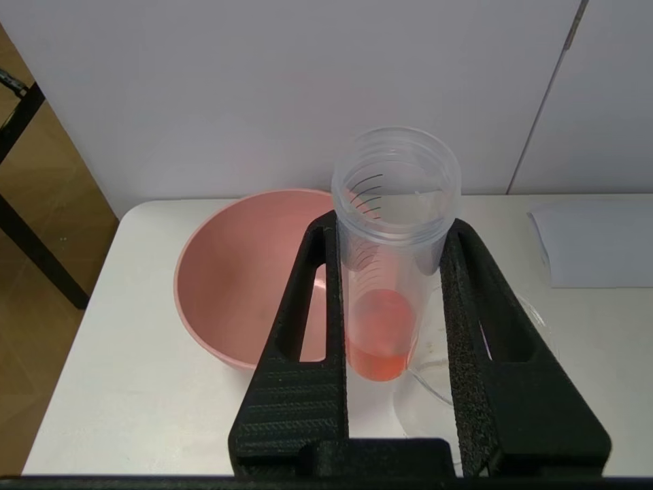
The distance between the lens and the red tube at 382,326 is 0.134 metres.
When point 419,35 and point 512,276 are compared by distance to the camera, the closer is point 419,35.
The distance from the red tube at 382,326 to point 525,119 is 0.317 metres.
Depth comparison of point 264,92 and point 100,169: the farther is point 100,169.
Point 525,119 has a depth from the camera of 0.374 metres.
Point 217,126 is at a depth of 0.382 metres.
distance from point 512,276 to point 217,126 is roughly 0.289 metres
